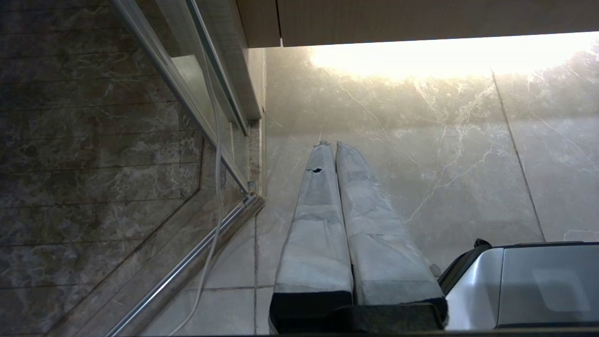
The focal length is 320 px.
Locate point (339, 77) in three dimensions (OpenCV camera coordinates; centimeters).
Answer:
(9.8, -22.7, 80.6)

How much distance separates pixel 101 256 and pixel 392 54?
0.805 metres

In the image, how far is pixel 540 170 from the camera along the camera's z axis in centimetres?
69.4

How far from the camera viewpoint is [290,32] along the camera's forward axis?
0.548m

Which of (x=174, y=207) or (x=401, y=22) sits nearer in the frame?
(x=401, y=22)

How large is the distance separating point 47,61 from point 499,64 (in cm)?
114.6

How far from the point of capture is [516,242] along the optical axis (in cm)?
57.9

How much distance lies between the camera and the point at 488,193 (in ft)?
2.231

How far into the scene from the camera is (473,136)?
0.732 meters

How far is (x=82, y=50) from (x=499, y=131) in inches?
41.24

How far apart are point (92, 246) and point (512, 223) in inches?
33.62

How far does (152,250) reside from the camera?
24.64 inches

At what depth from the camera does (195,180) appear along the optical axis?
0.687 metres

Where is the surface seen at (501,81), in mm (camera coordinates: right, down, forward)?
(502, -217, 786)

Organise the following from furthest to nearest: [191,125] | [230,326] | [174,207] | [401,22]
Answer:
[191,125], [174,207], [230,326], [401,22]

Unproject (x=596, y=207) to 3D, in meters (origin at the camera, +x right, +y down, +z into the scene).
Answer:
(0.626, 0.081, 0.660)

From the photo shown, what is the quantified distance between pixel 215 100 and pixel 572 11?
60.1 centimetres

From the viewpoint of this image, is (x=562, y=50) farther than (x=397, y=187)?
Yes

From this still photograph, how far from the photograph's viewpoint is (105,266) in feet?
2.014

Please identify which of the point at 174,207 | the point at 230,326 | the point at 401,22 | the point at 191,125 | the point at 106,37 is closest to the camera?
the point at 401,22

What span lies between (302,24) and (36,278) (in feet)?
2.239

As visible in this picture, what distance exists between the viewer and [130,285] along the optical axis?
0.598 m

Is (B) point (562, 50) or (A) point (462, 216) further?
(B) point (562, 50)
